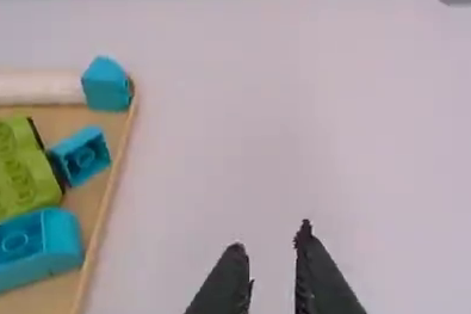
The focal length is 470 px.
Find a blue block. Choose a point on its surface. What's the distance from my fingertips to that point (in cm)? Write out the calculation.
Where the fingertips would meet: at (273, 264), depth ≈ 9.5 cm
Blue block: at (26, 248), depth ≈ 25.3 cm
Forward = object depth - fingertip depth = 25.3 - 9.5 = 15.8 cm
Right of the fingertips ≈ -13.4 cm
Down from the fingertips ≈ 5.0 cm
Distance = √(forward² + right² + down²) = √(15.8² + (-13.4)² + 5.0²) = 21.3 cm
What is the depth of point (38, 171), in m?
0.286
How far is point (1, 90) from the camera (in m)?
0.373
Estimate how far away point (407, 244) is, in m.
0.286
